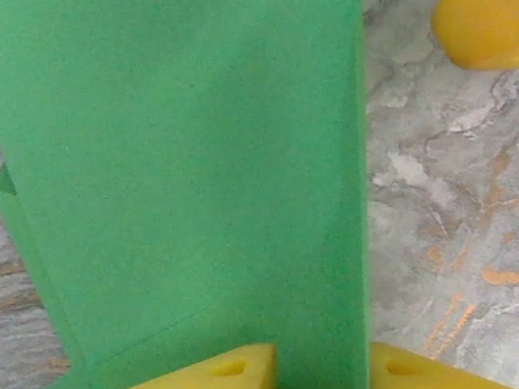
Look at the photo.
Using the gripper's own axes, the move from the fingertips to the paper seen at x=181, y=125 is 2.8 cm left, 3.4 cm up and 3.6 cm forward.
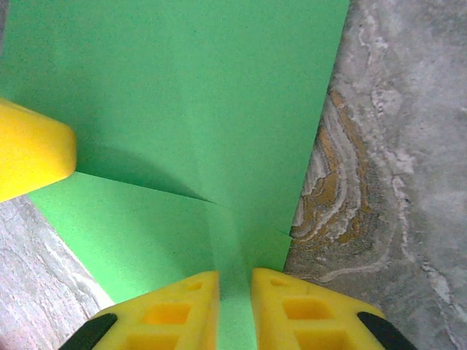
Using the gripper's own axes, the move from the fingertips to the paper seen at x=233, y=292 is 0.1 cm left, 0.5 cm down and 0.1 cm forward.
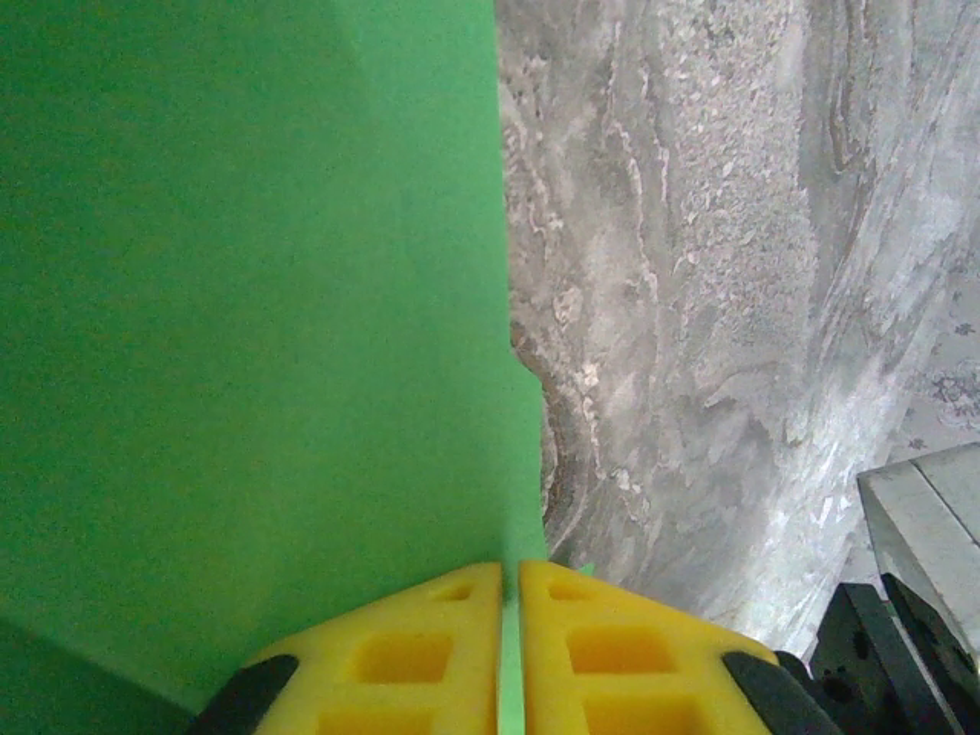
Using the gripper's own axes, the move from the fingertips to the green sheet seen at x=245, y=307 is 2.3 cm left, 5.4 cm up and 1.9 cm back.
